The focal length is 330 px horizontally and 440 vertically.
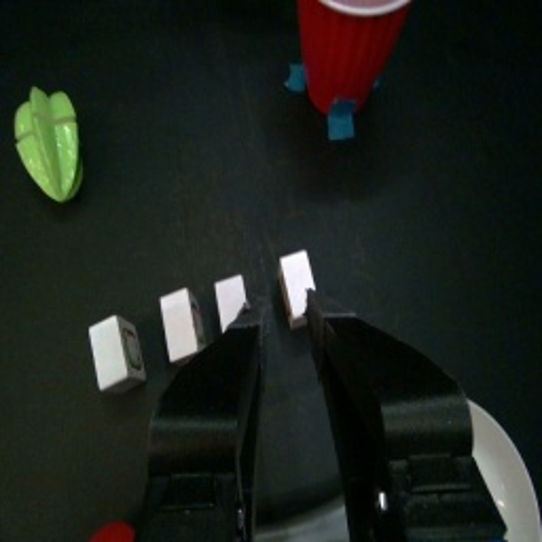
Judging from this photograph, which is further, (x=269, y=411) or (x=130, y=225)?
(x=130, y=225)

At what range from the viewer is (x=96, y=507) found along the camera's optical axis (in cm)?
24.6

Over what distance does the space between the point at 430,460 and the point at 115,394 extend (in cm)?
25.6

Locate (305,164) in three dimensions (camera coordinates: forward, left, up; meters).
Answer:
(0.316, -0.031, 0.075)

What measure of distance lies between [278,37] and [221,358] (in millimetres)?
328

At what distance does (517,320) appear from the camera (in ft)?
0.930

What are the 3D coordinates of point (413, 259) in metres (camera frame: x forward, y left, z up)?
(0.295, -0.126, 0.006)

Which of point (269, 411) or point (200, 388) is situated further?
point (269, 411)

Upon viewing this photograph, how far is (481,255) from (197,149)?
0.271 metres

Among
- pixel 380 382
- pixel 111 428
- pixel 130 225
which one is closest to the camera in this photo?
pixel 380 382

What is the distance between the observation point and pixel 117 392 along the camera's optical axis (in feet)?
0.869

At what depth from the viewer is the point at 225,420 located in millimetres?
71

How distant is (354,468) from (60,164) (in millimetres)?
300

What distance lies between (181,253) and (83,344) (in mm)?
97

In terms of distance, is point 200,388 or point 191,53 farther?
point 191,53

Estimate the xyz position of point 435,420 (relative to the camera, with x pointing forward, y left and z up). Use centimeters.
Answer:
(7.1, -3.5, -2.4)

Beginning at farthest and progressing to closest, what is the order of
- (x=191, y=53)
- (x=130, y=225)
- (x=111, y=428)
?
(x=191, y=53) → (x=130, y=225) → (x=111, y=428)

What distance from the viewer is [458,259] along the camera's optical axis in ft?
0.970

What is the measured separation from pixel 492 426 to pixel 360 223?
15.4 centimetres

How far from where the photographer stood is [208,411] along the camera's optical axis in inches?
2.85

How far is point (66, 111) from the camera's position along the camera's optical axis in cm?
28.9

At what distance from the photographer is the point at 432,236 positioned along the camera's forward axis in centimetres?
30.0

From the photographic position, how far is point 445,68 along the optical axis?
343mm
